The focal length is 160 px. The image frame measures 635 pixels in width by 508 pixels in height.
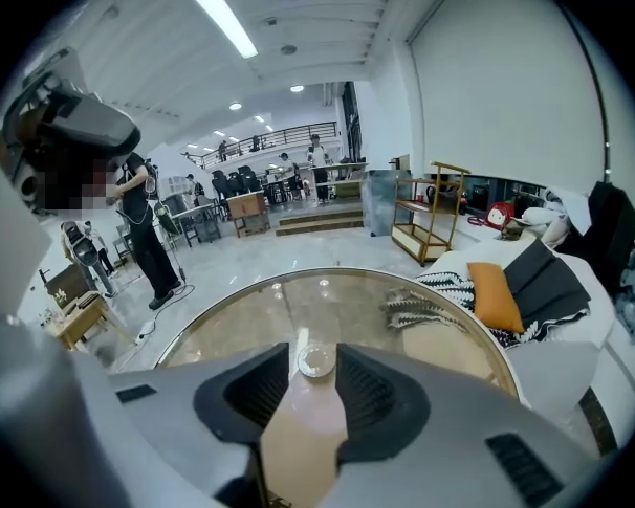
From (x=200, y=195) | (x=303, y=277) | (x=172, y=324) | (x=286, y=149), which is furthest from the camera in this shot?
(x=286, y=149)

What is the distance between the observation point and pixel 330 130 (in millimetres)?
4447

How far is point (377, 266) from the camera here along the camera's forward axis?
1240 mm

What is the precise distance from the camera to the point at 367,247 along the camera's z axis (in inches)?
63.79

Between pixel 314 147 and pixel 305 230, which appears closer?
pixel 305 230

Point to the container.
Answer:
[316,360]

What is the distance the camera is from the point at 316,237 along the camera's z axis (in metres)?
2.151

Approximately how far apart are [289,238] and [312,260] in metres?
0.915

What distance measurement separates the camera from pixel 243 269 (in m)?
1.527

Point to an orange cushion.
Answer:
(495, 295)

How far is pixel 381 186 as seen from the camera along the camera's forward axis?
1657 mm

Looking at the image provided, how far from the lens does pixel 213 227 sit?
299.5cm

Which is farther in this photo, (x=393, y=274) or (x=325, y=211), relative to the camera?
(x=325, y=211)

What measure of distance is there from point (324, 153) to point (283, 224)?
1607 mm

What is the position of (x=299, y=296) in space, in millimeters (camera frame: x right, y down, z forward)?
(-50, 116, 415)

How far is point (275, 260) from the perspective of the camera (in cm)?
162.5

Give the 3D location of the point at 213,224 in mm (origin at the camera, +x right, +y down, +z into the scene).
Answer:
(-2203, -649, 2982)

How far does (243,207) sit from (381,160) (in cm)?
245.6

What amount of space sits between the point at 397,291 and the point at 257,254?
1800mm
